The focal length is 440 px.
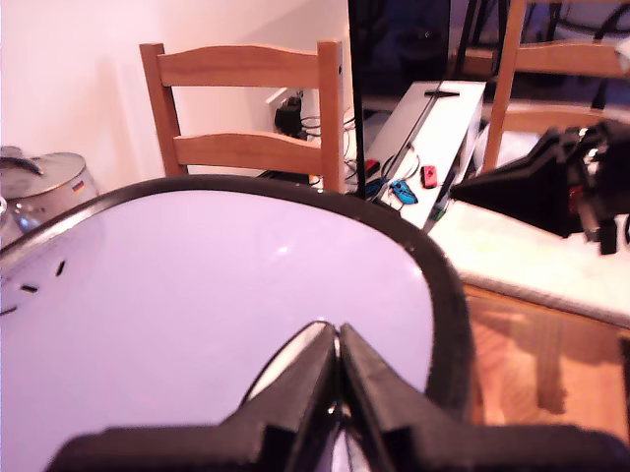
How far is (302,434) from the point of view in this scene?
0.262ft

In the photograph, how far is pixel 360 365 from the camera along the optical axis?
0.102 m

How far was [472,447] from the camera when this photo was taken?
5.3 cm

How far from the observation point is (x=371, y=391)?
0.295 ft

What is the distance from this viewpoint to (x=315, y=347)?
113 millimetres

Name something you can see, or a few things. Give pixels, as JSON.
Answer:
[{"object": "wooden chair", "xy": [246, 108]}]

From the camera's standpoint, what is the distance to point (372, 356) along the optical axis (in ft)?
0.352

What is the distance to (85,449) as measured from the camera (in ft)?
0.183
